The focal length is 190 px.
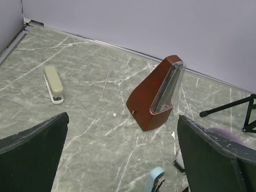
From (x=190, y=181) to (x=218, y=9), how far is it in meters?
0.623

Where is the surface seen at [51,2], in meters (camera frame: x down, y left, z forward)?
(-0.304, 0.247, 0.618)

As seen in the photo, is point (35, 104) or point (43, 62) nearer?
point (35, 104)

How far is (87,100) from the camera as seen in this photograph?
0.530m

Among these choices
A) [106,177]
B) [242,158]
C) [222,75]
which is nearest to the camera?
[242,158]

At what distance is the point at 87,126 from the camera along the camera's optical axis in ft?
1.582

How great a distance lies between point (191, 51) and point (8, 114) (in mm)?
619

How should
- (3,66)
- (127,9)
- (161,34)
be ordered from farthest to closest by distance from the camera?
(161,34)
(127,9)
(3,66)

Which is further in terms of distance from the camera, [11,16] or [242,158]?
[11,16]

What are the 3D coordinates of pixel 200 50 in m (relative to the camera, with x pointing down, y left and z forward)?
(-0.169, -0.270, 0.711)

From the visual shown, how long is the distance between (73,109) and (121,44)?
1.115 ft

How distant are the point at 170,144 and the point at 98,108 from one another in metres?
0.221

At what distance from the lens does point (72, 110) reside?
1.626 ft

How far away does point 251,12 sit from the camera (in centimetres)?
58.6

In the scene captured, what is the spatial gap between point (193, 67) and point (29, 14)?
637 millimetres

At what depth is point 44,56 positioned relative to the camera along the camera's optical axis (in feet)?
1.900

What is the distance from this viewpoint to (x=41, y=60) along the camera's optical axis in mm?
566

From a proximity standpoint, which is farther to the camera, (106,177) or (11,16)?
(11,16)

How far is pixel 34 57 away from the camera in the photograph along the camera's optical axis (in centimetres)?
56.1

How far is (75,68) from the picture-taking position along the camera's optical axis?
23.13 inches

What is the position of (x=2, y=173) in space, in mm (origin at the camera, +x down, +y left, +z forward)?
(30, 49, 75)

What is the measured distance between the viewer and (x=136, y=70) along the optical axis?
666mm

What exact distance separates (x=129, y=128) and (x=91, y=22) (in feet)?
1.294
